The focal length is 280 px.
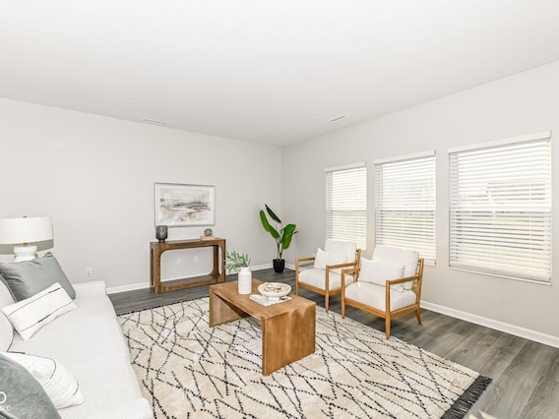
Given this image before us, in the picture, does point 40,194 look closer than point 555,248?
No

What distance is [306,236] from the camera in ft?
18.9

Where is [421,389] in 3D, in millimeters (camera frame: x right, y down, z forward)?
(1035, 1314, 2062)

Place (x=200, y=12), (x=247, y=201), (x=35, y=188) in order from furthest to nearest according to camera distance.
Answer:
(x=247, y=201), (x=35, y=188), (x=200, y=12)

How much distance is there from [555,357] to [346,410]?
2127mm

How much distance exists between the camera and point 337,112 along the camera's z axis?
4.11 meters

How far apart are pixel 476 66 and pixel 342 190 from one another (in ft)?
8.32

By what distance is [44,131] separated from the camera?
394cm

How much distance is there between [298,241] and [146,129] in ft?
11.6

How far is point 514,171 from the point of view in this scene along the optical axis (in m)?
3.00

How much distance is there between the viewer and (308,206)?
570 centimetres

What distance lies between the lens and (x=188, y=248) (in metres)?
4.84

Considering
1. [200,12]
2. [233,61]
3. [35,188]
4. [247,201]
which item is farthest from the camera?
[247,201]

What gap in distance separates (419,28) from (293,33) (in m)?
0.99

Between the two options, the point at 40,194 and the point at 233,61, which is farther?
the point at 40,194

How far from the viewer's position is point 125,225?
4.57 m

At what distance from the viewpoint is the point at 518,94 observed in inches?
116

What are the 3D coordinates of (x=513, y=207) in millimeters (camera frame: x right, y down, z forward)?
(2484, -26, 3008)

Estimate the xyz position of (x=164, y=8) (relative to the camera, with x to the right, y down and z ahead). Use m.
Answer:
(-0.81, -1.43, 2.02)

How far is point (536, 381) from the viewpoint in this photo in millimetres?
2183

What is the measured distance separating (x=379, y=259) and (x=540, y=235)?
1.60 meters

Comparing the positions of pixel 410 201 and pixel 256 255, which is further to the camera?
pixel 256 255

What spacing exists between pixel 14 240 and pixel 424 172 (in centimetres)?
464
